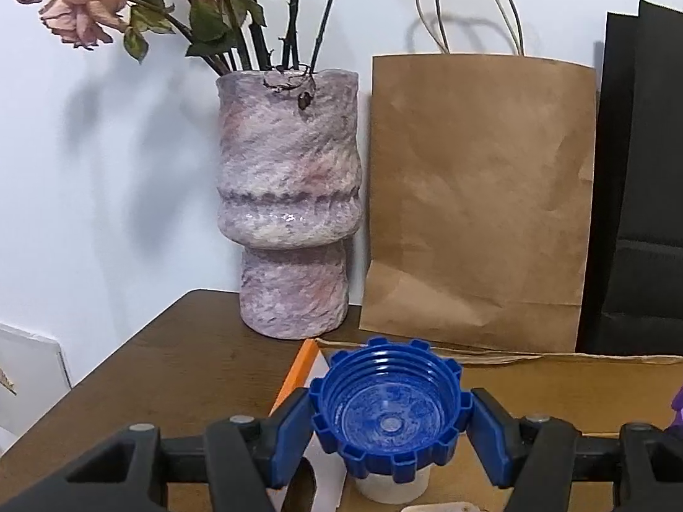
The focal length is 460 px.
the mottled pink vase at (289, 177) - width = 4.9 inches
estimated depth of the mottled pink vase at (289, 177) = 13.9 inches
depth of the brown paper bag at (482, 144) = 15.0 inches
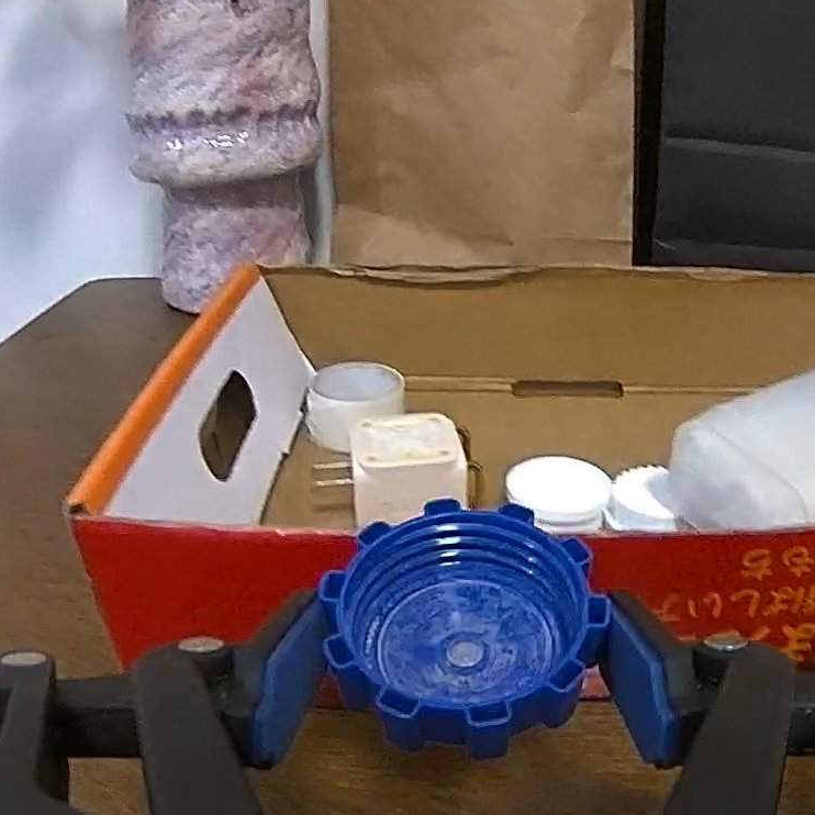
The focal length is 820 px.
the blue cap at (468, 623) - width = 1.9 inches
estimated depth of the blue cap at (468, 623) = 6.0 inches
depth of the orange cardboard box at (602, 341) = 16.7 inches
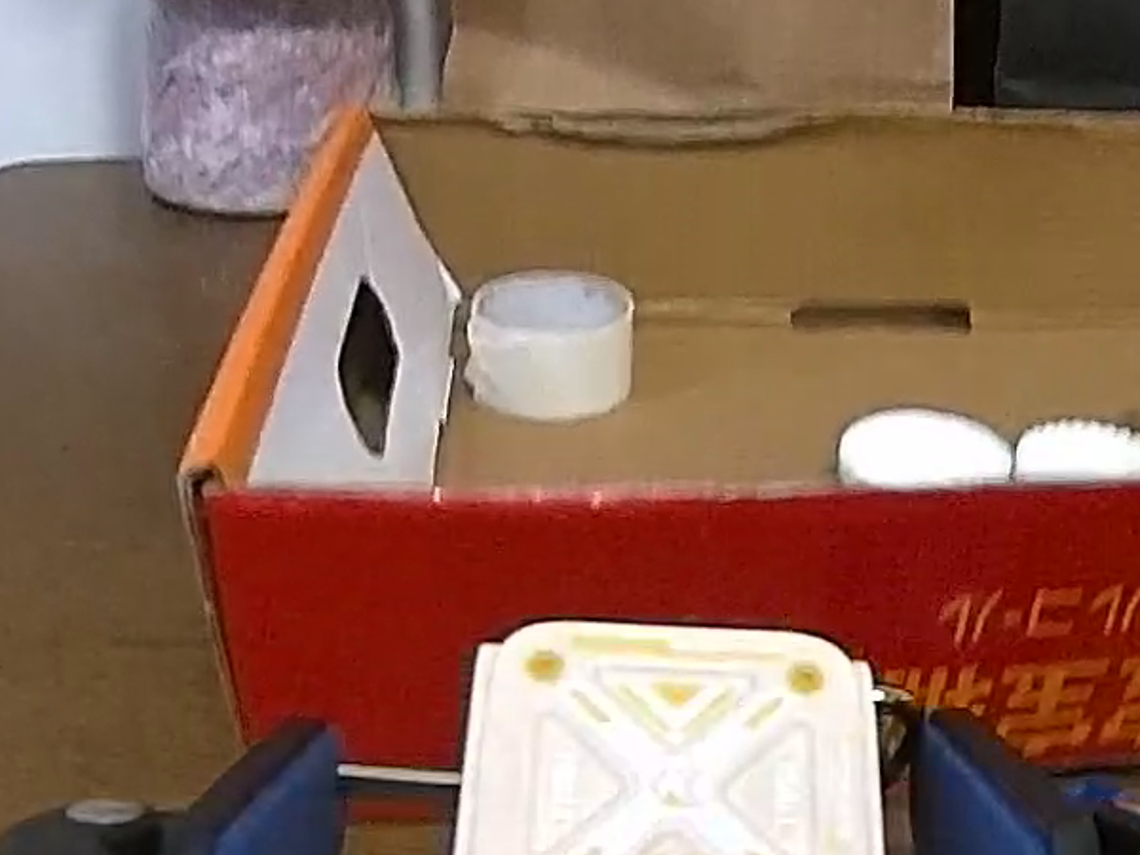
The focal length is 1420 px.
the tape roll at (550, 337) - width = 1.7 inches
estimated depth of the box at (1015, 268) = 17.6 inches
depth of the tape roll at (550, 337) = 14.8 inches
